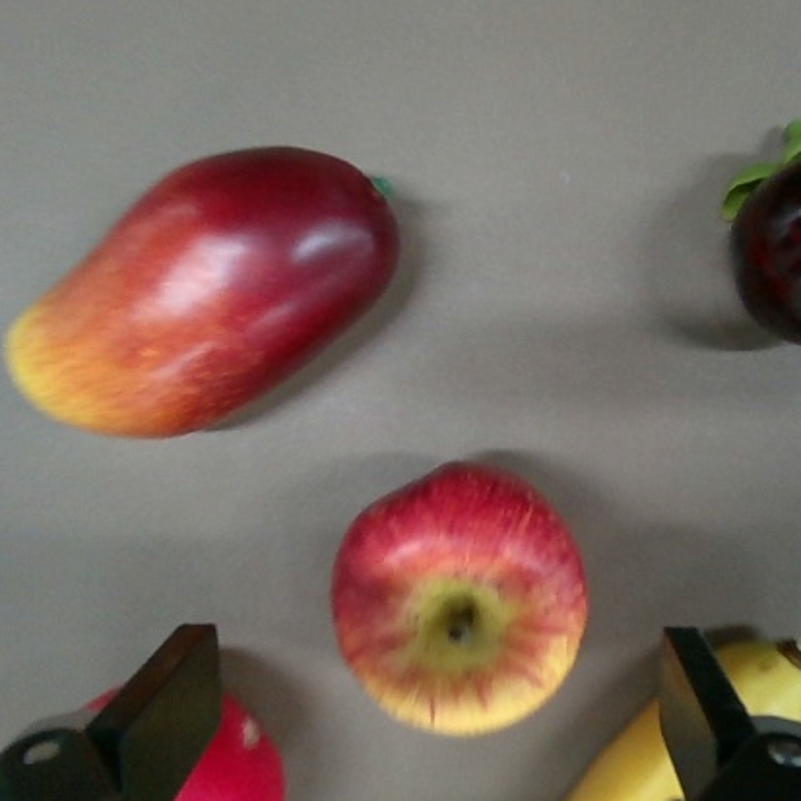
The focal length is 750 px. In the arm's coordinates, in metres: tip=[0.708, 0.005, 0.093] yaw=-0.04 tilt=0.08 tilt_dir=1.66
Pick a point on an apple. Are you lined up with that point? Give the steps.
Apple: at (456, 586)
Where the gripper would land: (449, 622)
Offset right in the image: about 0.002 m
Offset up in the image: about 0.010 m
Image right, in the arm's axes = (cos(yaw), sin(yaw)) = (cos(-0.04), sin(-0.04)) = (0.999, -0.040)
Image up, in the arm's axes = (-sin(yaw), cos(yaw)) = (0.040, 0.999)
Move = offset right * image right + offset up * image up = 0.002 * (0.999, -0.040) + 0.010 * (0.040, 0.999) = (0.002, 0.010) m
Goal = tip + move = (0.708, 0.005) + (0.002, 0.010) = (0.710, 0.015) m
Length of the move = sqrt(0.002^2 + 0.010^2) = 0.010 m
Lined up (within 0.02 m)? 0.010 < 0.02, so yes
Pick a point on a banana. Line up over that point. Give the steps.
Banana: at (629, 784)
Where the gripper would land: (449, 622)
Offset right in the image: about 0.052 m
Offset up in the image: about -0.062 m
Image right, in the arm's axes = (cos(yaw), sin(yaw)) = (cos(-0.04), sin(-0.04)) = (0.999, -0.040)
Image up, in the arm's axes = (-sin(yaw), cos(yaw)) = (0.040, 0.999)
Move = offset right * image right + offset up * image up = 0.052 * (0.999, -0.040) + (-0.062) * (0.040, 0.999) = (0.049, -0.064) m
Goal = tip + move = (0.708, 0.005) + (0.049, -0.064) = (0.757, -0.059) m
Length of the move = sqrt(0.049^2 + (-0.064)^2) = 0.081 m
Already lined up (within 0.02 m)? 0.081 >= 0.02, so no
